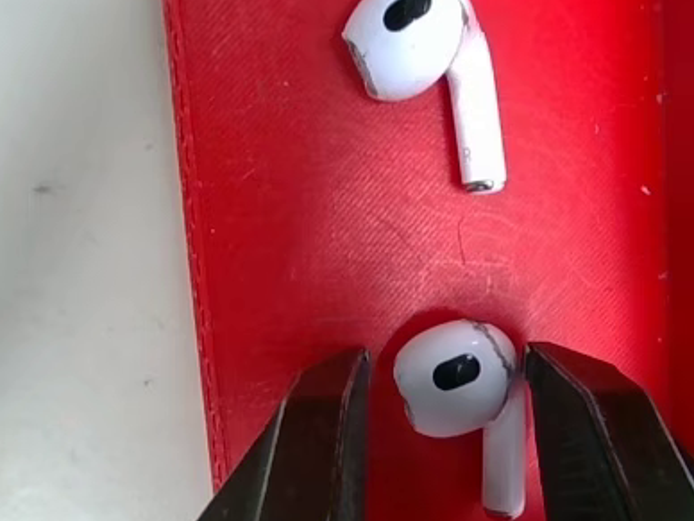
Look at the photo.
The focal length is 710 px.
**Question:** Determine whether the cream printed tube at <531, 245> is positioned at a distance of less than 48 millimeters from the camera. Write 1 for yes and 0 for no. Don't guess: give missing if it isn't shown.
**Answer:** missing

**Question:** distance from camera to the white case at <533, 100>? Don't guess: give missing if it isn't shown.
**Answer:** missing

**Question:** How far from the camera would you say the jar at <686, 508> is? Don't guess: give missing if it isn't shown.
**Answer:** missing

